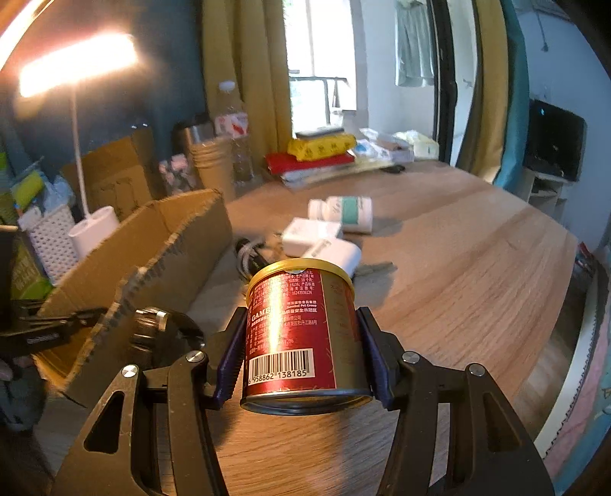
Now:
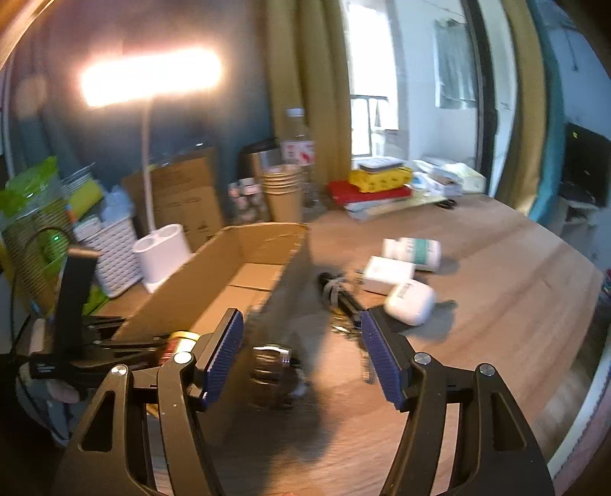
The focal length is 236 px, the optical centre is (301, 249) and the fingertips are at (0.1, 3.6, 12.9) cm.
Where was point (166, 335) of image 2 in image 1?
[87, 310]
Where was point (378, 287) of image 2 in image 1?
[298, 250]
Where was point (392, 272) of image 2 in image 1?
[315, 233]
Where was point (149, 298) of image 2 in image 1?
[70, 276]
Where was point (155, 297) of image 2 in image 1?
[75, 274]
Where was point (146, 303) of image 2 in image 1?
[67, 280]
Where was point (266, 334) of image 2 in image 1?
[160, 300]
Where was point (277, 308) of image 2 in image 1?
[176, 274]
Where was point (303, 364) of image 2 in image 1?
[205, 336]
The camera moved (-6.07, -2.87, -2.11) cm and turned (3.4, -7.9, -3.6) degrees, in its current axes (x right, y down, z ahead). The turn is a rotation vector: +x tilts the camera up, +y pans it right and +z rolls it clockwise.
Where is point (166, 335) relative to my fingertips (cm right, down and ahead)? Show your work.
Same point in image 1: (87, 310)
Lens distortion: too large to triangulate
Depth ≈ 20.3 cm
Right of the camera ≈ -14.0 cm
Down from the camera ≈ 8.9 cm
Offset = (right, down, depth) − fingertips = (-14.0, 8.9, 20.3) − (0.1, 3.6, 12.9) = (-14.1, 5.3, 7.4) cm
Between the fingers? no
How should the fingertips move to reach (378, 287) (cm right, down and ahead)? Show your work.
Same point in image 1: (298, 250)
Lens distortion: too large to triangulate
Depth ≈ 26.9 cm
Right of the camera ≈ 9.2 cm
Down from the camera ≈ 4.5 cm
Offset = (right, down, depth) − fingertips = (9.2, 4.5, 26.9) − (0.1, 3.6, 12.9) = (9.1, 0.9, 14.0) cm
Between the fingers? no
